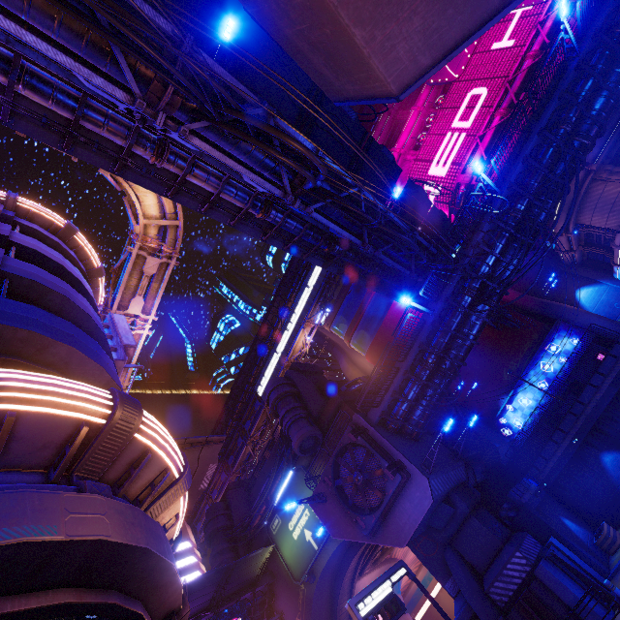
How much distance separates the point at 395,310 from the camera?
4269cm

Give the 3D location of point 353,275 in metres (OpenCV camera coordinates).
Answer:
(3.09, -2.46, 22.20)

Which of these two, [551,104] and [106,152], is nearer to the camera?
[106,152]

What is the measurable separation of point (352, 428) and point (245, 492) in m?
25.9

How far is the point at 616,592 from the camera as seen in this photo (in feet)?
39.3

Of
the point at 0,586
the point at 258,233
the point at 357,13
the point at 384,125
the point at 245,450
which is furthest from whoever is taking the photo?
the point at 245,450

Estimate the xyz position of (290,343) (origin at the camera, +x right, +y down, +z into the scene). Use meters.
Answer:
(-3.41, 5.73, 53.16)

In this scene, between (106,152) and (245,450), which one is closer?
(106,152)

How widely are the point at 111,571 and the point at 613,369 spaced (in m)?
30.1

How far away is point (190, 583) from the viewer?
827 inches

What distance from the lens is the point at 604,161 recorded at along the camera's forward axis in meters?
24.4

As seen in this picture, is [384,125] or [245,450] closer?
[384,125]

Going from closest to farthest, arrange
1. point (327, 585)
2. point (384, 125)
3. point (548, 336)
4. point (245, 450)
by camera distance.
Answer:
point (327, 585), point (548, 336), point (384, 125), point (245, 450)

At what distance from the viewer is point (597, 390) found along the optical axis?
73.6 feet

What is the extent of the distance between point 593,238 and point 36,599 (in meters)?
40.2

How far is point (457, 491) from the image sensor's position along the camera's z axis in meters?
18.1

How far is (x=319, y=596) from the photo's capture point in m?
25.6

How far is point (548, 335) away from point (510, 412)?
27.6ft

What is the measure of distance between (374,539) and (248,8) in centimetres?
2338

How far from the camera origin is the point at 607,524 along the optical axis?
19297 millimetres

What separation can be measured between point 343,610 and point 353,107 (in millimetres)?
87065

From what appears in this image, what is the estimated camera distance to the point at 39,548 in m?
3.34

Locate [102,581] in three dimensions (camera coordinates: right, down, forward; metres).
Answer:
(-2.66, 3.47, 3.96)
